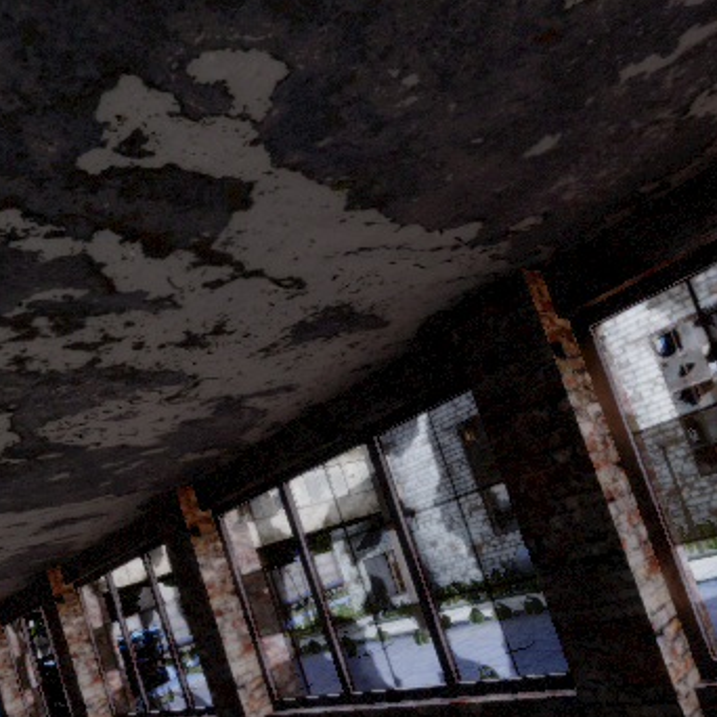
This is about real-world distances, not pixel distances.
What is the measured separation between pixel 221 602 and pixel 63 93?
19.3 ft

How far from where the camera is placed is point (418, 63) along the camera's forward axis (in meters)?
2.00

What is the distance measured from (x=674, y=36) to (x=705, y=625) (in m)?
3.13

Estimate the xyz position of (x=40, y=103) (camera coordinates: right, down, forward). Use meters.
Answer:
(-0.72, -0.56, 1.70)

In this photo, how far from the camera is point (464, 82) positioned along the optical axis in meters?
2.14

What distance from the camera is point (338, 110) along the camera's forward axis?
2.07 metres

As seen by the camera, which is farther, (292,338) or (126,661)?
(126,661)

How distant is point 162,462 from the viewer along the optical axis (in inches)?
219

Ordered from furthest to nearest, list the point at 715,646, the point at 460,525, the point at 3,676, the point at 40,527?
the point at 460,525
the point at 3,676
the point at 40,527
the point at 715,646

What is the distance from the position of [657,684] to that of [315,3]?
3454mm

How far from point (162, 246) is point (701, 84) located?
2.01 metres

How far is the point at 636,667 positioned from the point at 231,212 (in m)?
3.08

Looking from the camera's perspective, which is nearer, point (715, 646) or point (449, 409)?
point (715, 646)

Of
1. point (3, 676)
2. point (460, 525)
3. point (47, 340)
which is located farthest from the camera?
point (460, 525)

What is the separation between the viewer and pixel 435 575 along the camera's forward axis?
30.0 m

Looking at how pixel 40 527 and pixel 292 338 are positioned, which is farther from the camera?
pixel 40 527

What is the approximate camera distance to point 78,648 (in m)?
9.61

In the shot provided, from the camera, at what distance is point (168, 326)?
306cm

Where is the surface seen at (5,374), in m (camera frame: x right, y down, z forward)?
(-1.51, 0.10, 2.98)

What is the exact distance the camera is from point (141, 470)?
5.60 metres

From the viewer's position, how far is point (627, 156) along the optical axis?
2969 millimetres

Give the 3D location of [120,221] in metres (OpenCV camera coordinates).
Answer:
(-0.73, -0.40, 2.22)

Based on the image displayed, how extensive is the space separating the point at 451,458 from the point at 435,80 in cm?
2783
